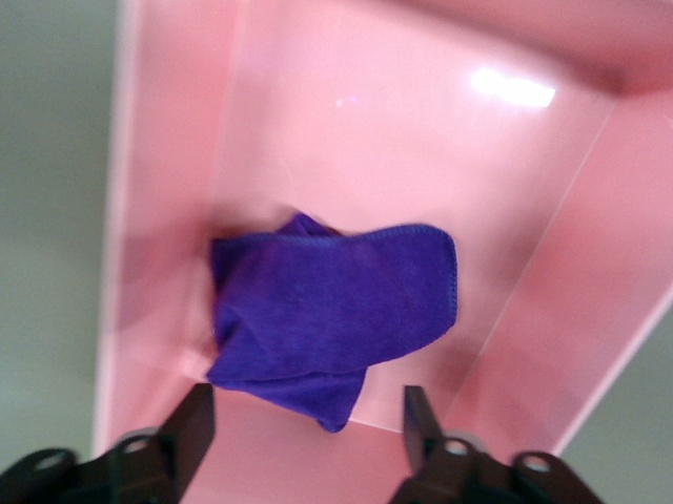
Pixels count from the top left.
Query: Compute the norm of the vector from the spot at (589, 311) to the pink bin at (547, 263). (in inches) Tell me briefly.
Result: Straight-line distance, the spot at (589, 311) to the pink bin at (547, 263): 2.1 inches.
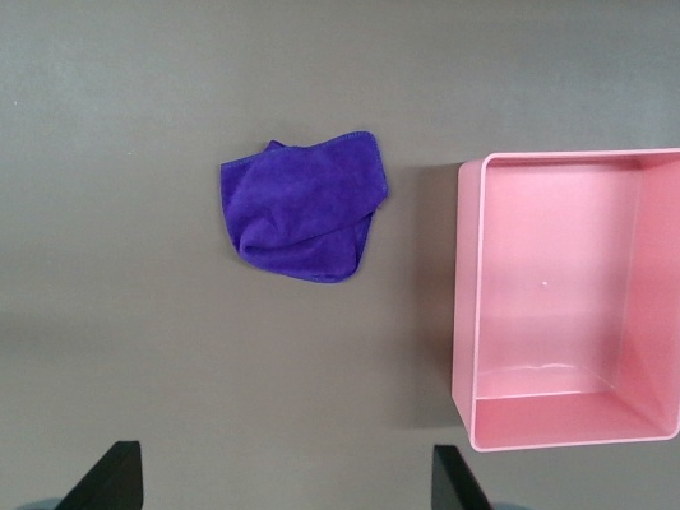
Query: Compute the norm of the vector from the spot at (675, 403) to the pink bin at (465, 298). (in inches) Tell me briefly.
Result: Straight-line distance, the spot at (675, 403) to the pink bin at (465, 298): 10.5 inches.
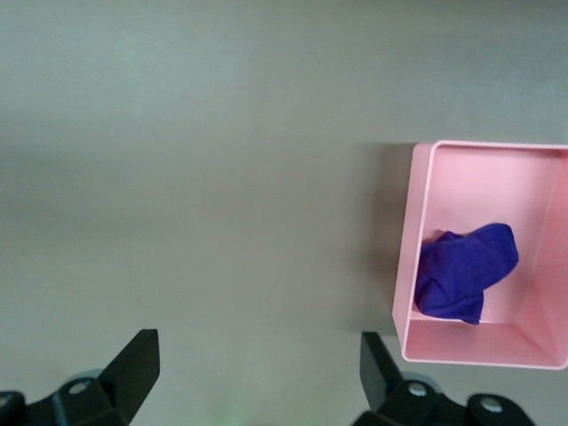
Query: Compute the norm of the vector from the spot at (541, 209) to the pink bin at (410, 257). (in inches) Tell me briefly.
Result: Straight-line distance, the spot at (541, 209) to the pink bin at (410, 257): 9.3 inches.
